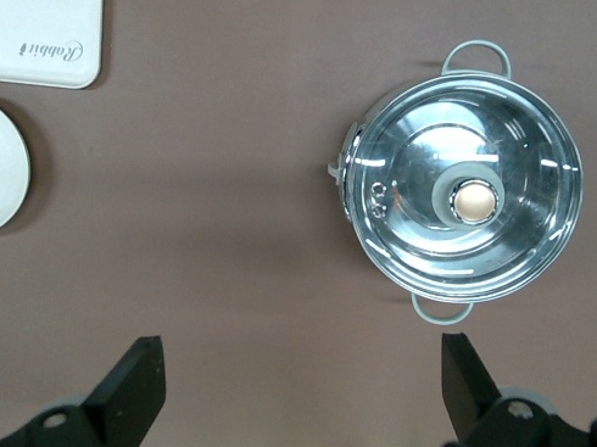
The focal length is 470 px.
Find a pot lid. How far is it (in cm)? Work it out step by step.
Location: (466, 175)
Endpoints: (370, 258), (557, 118)
Span in pixels = sqrt((557 - 370)^2 + (258 - 118)^2) = 234 px
Physical span ≈ 23.8 cm
Distance = focal length * physical span / span in pixels = 470 * 23.8 / 234 = 47.8 cm
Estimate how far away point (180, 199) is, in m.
0.64
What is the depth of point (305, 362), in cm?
66.3
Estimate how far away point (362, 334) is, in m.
0.65
